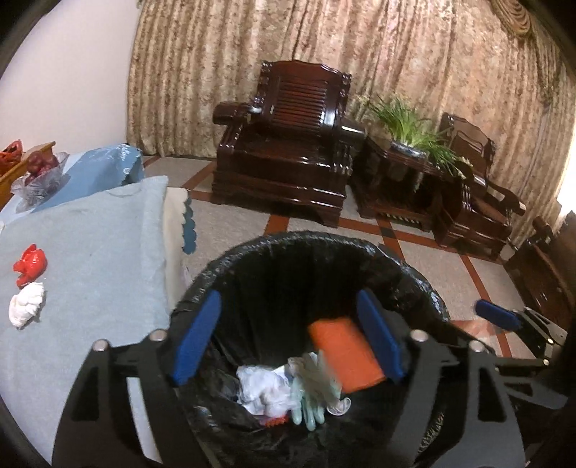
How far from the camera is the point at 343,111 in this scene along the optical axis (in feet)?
4.771

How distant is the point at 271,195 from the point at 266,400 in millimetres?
1115

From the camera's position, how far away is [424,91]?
4.476 feet

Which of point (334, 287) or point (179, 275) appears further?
point (334, 287)

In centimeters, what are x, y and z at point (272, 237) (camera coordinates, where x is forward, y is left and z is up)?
(31.6, 2.4, -0.2)

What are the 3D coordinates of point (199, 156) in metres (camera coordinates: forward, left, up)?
(2.039, 0.926, 0.816)

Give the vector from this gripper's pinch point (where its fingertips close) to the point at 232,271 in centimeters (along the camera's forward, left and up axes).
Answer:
(13.8, 7.2, -0.9)

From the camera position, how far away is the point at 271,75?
1393 millimetres

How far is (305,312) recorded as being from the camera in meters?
0.386

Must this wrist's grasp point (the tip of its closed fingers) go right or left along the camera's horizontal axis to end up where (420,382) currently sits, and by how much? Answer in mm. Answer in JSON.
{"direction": "right", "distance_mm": 44}

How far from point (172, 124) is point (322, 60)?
1.549 meters

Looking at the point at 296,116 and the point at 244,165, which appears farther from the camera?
the point at 296,116

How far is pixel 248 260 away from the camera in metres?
0.290

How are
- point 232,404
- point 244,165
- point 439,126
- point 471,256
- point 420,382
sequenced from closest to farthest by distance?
point 420,382
point 232,404
point 244,165
point 471,256
point 439,126

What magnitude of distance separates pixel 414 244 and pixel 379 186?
0.464 meters

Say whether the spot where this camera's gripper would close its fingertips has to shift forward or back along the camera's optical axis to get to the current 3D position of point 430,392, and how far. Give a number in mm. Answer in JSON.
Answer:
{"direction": "back", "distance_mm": 83}

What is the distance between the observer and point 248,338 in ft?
1.105

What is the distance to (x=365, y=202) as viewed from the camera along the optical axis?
1458 mm

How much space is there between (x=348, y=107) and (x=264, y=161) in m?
1.010

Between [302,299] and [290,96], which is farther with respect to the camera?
[290,96]

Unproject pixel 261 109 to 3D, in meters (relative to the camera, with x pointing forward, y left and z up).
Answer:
(1.501, 0.215, 0.973)

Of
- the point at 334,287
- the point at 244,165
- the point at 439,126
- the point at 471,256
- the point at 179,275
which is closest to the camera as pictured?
the point at 179,275

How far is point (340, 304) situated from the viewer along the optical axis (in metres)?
0.367

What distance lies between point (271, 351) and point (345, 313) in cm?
15.5

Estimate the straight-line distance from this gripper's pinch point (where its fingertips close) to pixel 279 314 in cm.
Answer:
26.0

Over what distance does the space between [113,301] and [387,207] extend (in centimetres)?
157.4

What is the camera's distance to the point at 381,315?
0.096 metres
